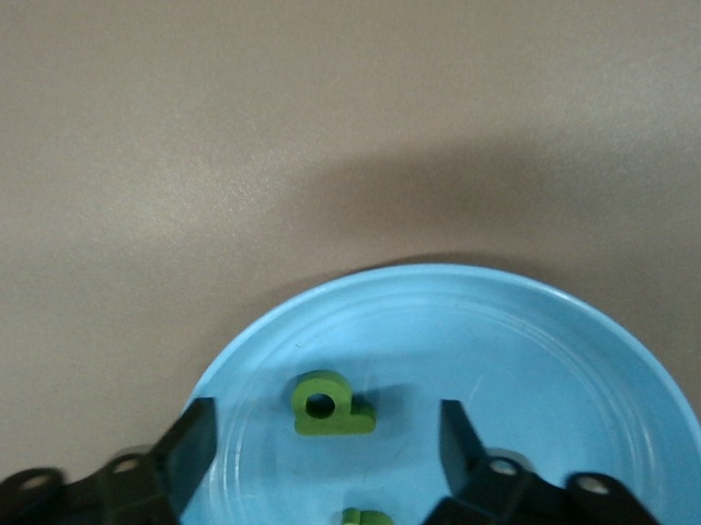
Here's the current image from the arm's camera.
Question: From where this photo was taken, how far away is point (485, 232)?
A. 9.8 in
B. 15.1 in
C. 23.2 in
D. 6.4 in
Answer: D. 6.4 in

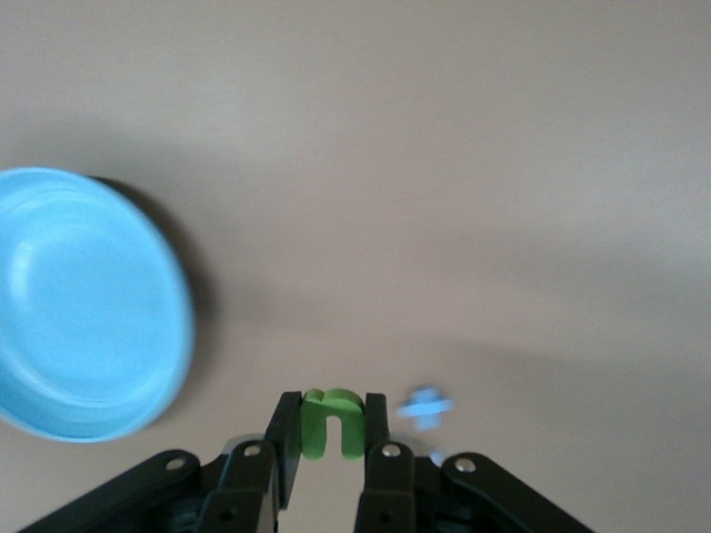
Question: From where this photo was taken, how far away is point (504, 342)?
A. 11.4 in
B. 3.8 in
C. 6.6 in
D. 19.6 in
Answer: A. 11.4 in

